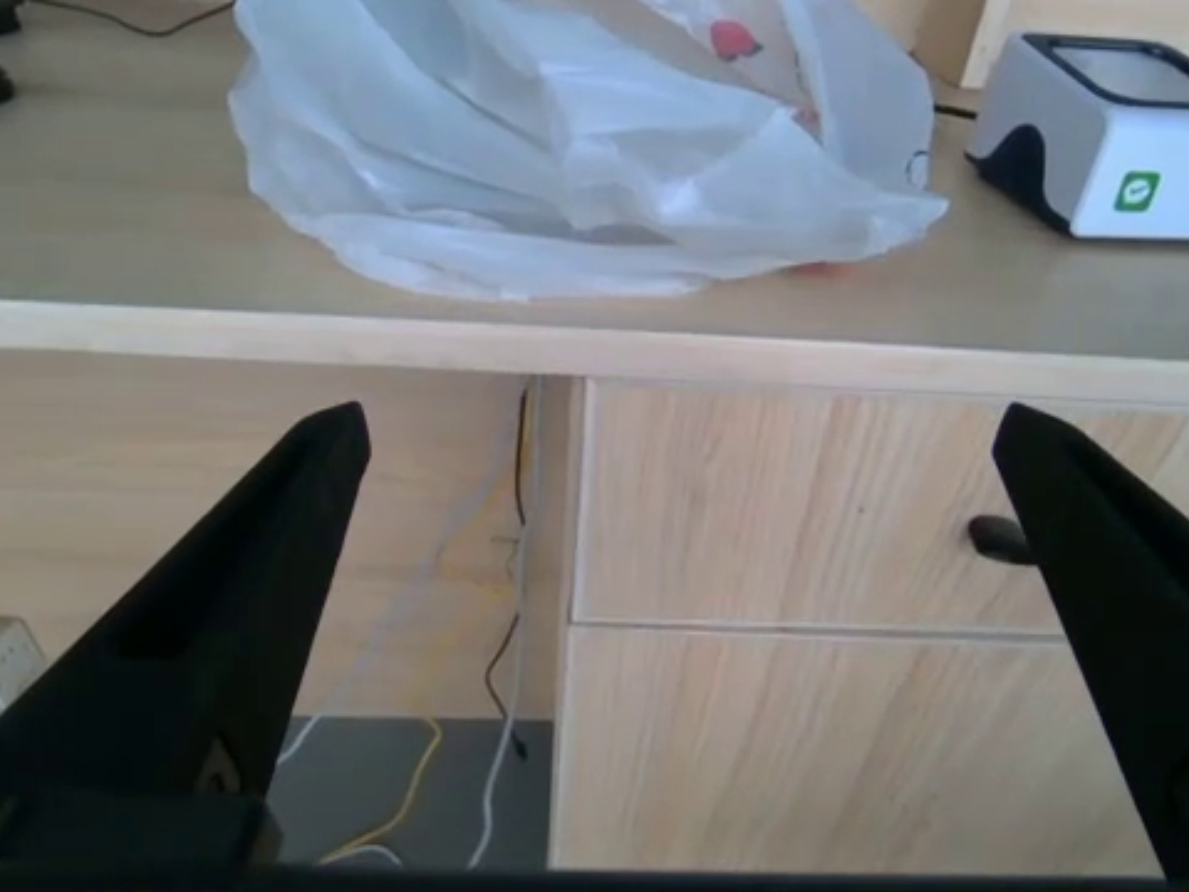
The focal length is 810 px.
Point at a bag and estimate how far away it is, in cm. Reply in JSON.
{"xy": [556, 125], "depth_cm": 19.6}
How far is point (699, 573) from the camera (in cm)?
34.8
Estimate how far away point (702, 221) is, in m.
0.226
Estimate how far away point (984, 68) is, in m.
0.598
